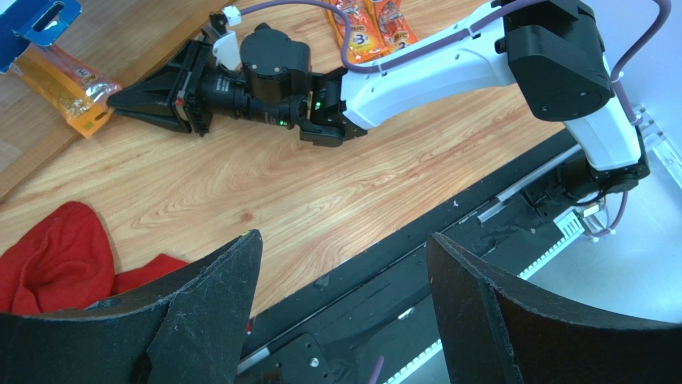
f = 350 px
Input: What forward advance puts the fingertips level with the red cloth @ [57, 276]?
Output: Around 83 millimetres to go.
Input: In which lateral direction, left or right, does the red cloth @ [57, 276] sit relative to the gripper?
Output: Left, judging by the image.
